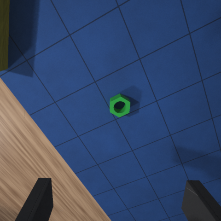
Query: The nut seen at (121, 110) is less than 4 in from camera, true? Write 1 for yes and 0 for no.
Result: 0
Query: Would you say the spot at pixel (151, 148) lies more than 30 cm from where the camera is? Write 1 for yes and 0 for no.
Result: 0
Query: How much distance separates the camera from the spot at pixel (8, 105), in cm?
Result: Approximately 16.7 cm.
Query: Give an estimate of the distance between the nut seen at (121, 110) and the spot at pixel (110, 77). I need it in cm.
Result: Approximately 3.5 cm.
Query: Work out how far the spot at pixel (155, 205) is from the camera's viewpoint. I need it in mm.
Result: Approximately 241 mm.
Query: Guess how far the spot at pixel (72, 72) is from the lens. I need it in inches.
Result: Approximately 6.2 in.
